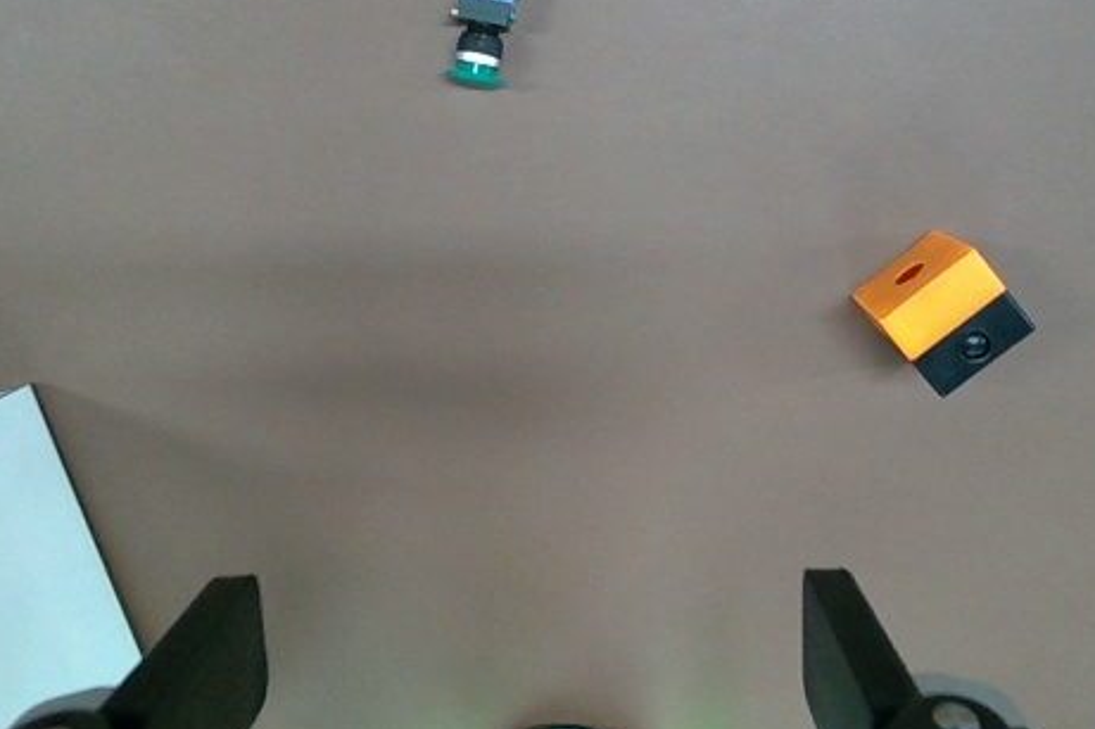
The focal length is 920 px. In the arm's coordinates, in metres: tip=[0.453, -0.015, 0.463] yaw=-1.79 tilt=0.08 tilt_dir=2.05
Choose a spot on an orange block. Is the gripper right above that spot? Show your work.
Orange block: pixel (939, 283)
Where the gripper would land: (614, 225)
Error right in the picture ≈ 0.196 m
Error up in the picture ≈ -0.026 m
Picture right, in the arm's axes = (cos(yaw), sin(yaw)) = (cos(-1.79), sin(-1.79)) = (-0.217, -0.976)
Picture up, in the arm's axes = (-sin(yaw), cos(yaw)) = (0.976, -0.217)
Move = error right × picture right + error up × picture up = 0.196 × (-0.217, -0.976) + (-0.026) × (0.976, -0.217) = (-0.068, -0.186) m
Goal = tip + move = (0.453, -0.015) + (-0.068, -0.186) = (0.385, -0.201) m
Distance to move = √((-0.068)² + (-0.186)²) = 0.198 m
Lined up (within 0.02 m)? 0.198 ≥ 0.02, so no
